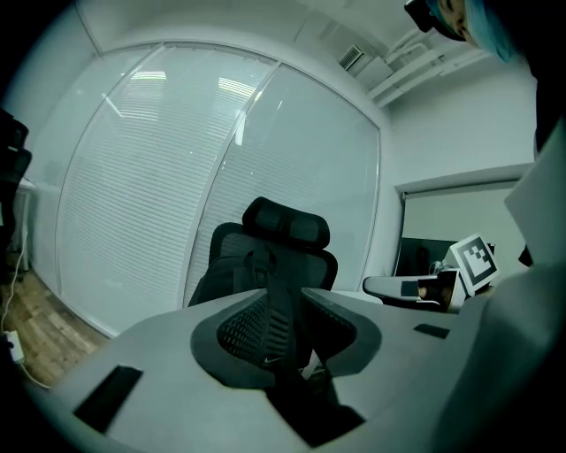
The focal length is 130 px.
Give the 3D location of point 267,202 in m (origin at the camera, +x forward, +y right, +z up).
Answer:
(0.541, -0.066, 0.098)

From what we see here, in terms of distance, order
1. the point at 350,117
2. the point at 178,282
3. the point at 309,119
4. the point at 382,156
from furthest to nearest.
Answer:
1. the point at 382,156
2. the point at 350,117
3. the point at 309,119
4. the point at 178,282

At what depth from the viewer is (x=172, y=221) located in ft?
1.700

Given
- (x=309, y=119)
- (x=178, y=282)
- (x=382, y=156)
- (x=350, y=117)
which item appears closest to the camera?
(x=178, y=282)

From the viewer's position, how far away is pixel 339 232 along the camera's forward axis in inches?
33.09

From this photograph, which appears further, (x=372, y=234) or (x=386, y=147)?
(x=386, y=147)

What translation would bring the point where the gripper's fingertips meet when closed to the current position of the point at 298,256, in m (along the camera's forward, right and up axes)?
(0.432, 0.054, -0.073)

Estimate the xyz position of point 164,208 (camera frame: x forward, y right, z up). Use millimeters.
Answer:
(501, -555, 82)

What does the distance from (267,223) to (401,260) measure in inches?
37.08

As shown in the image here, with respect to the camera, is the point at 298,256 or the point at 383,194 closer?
the point at 298,256

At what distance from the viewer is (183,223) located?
1.762 feet

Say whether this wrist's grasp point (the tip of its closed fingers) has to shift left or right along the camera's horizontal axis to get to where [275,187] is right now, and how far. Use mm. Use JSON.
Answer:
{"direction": "left", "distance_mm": 51}

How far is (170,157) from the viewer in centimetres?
49.6

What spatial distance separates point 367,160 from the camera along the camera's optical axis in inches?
37.51

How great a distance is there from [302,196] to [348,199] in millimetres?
359

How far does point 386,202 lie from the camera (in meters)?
1.019

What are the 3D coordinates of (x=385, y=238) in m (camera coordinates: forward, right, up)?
(1.010, 0.897, -0.112)

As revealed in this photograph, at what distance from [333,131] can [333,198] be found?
1.726ft

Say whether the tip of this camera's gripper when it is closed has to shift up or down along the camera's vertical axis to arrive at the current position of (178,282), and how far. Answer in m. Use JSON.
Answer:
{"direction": "down", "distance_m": 0.227}

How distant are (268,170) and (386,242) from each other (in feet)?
3.750

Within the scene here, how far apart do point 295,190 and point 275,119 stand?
0.469 m

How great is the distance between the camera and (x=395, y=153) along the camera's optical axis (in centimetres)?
110.1

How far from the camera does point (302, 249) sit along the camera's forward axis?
21.70 inches

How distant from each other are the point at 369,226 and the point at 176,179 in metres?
1.281

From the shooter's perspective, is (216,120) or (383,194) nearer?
(216,120)

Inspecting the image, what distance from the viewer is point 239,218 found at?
63.3cm

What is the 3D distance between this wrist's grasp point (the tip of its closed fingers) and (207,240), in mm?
603
